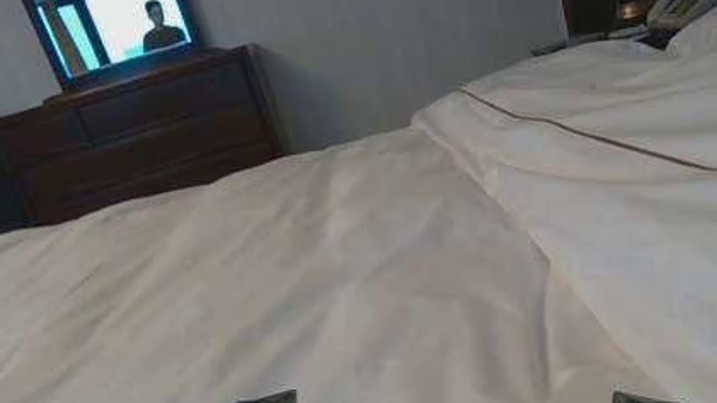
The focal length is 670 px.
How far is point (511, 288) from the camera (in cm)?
62.9
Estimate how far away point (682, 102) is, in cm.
65.5
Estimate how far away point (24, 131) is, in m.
2.77
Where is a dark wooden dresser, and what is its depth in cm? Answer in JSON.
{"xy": [188, 123], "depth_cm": 285.9}
